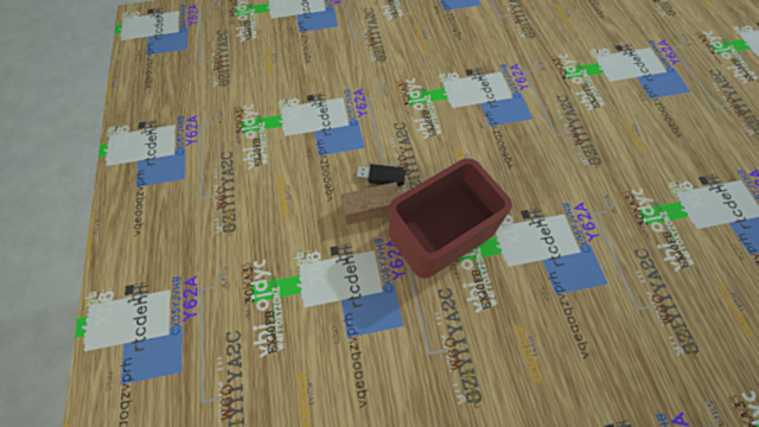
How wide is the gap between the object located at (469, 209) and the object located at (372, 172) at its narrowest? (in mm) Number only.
29

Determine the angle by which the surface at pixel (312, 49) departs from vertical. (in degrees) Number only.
90

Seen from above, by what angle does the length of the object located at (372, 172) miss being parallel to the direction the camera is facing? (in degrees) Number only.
81

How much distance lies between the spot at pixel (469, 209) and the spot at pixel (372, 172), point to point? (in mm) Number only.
102

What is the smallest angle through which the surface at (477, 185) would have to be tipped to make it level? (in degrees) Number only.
90

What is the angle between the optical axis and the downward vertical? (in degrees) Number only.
25

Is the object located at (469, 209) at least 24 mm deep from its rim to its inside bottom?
Yes

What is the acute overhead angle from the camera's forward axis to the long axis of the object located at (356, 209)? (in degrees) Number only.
78

